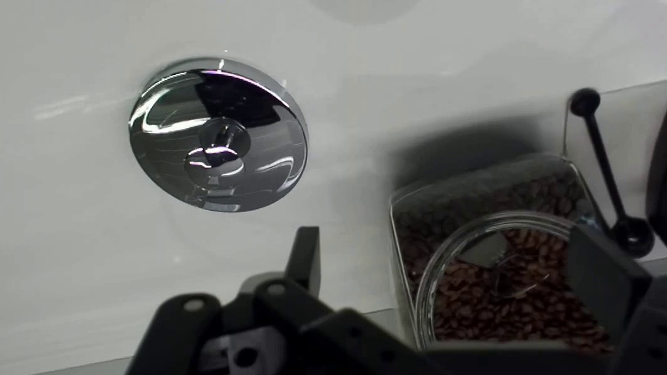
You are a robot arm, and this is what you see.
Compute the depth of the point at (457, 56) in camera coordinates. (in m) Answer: 0.31
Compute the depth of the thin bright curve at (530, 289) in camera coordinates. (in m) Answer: 0.34
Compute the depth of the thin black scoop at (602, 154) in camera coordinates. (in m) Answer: 0.36
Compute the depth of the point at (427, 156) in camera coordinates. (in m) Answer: 0.37
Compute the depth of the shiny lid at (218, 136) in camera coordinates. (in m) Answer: 0.34
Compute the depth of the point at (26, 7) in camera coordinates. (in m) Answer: 0.30
